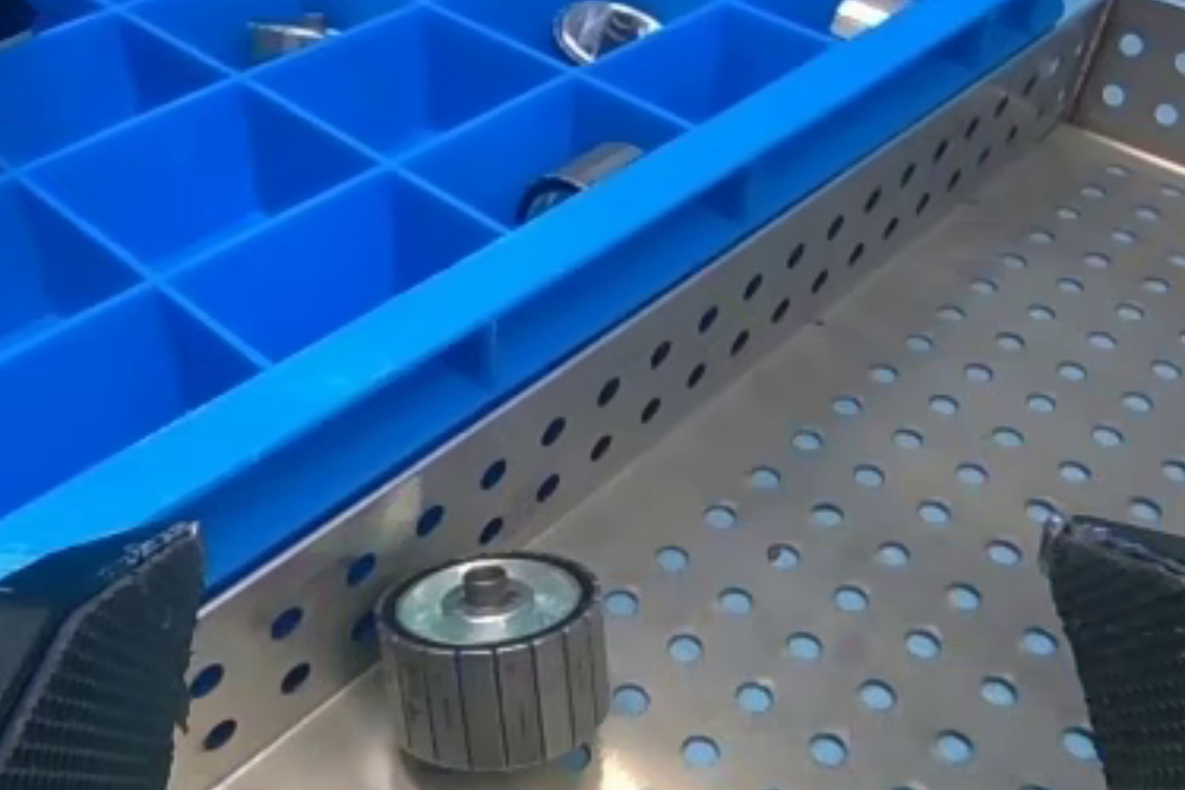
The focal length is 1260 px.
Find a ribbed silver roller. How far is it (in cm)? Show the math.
Pixel: (488, 639)
Edges: (485, 556), (505, 770)
Span in pixels = √((505 − 485)² + (770 − 556)²) = 215 px
Real span ≈ 3.6 cm
Depth = focal length × real span / span in pixels = 1260 × 3.6 / 215 = 21.1 cm
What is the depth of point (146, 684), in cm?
8.9
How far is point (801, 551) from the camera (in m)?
0.252
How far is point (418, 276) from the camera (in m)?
0.301
